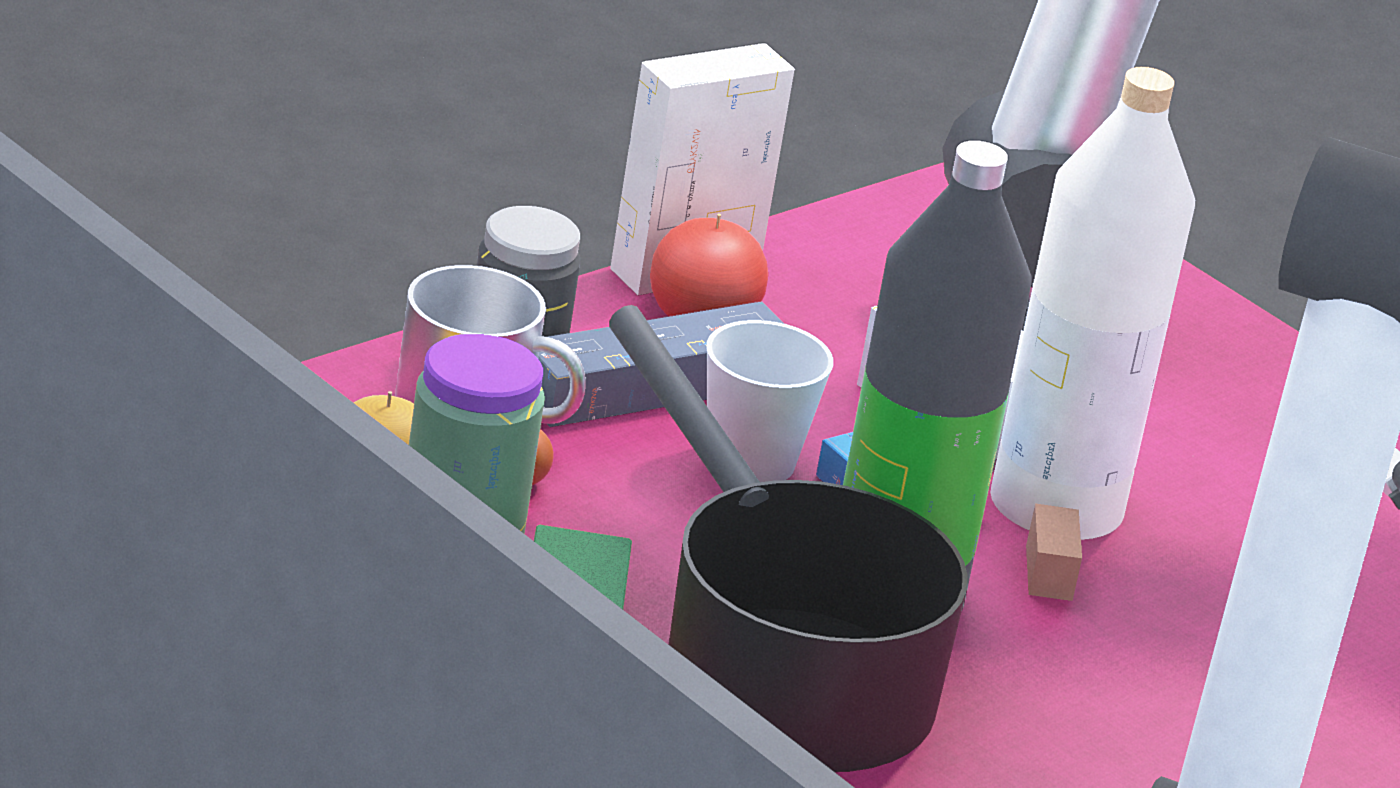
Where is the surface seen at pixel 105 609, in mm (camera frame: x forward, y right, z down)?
(2483, -323, 117)

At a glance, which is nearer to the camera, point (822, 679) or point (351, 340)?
point (822, 679)

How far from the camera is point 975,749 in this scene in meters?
2.710

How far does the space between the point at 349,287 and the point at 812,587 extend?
159.5 centimetres

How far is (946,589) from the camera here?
272.7 centimetres

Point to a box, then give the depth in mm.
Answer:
(700, 149), 3072 mm

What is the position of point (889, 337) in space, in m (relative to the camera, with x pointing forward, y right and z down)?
(2.723, 0.113, -0.034)

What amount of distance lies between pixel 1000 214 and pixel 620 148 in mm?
1965

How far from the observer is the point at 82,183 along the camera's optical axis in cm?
441.8

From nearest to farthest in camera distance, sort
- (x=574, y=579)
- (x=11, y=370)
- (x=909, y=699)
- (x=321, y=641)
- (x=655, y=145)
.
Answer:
(x=574, y=579) < (x=321, y=641) < (x=11, y=370) < (x=909, y=699) < (x=655, y=145)

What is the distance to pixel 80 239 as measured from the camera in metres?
2.407

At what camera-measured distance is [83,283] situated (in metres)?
2.416

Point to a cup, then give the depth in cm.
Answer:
(766, 391), 287.7 cm

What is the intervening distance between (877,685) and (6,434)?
52.2cm

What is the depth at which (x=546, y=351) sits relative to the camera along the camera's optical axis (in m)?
2.894

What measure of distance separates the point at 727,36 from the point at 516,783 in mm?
2718

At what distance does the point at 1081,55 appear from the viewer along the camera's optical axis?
300.7 cm

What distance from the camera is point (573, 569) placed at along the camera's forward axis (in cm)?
274.9

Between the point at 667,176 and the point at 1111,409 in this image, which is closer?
the point at 1111,409
